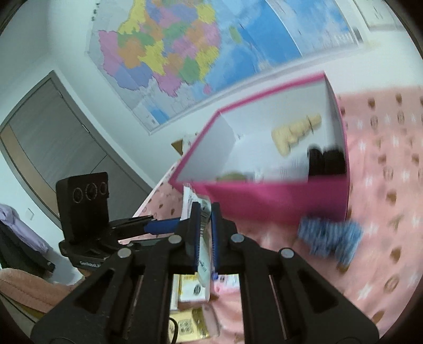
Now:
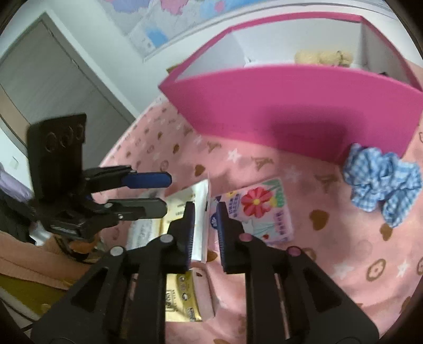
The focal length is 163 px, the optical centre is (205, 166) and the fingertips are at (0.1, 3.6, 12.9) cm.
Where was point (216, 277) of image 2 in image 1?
[219, 309]
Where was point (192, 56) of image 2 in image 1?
[190, 150]
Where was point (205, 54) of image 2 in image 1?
[201, 144]
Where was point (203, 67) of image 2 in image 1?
[200, 157]
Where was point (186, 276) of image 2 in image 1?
[198, 309]
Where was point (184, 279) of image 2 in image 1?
[197, 311]
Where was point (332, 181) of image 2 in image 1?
[295, 239]
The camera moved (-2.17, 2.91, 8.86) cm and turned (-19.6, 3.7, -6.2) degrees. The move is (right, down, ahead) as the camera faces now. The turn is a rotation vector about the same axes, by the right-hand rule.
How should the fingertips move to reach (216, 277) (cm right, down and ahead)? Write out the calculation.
In image 1: (219, 309)
Lens distortion: too large to triangulate
Depth by eye ≈ 12.6 cm
Right of the camera ≈ 1.1 cm
Down from the camera ≈ 10.4 cm
Offset = (right, down, depth) - fingertips = (1.1, 10.4, 12.6) - (0.1, 3.6, 12.9) = (1.0, 6.8, -0.3) cm
Would the fingertips close on that exact spot? no
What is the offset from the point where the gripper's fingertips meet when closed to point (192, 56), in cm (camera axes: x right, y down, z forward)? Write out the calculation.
In image 1: (190, 150)
Lens distortion: too large to triangulate
Depth by eye ≈ 23.0 cm
Right of the camera ≈ -2.2 cm
Down from the camera ≈ -18.6 cm
Offset = (right, down, depth) - fingertips = (-2.2, -18.6, 23.0) - (0.1, 3.6, 12.9) = (-2.3, -22.2, 10.1) cm
Would the fingertips close on that exact spot? no
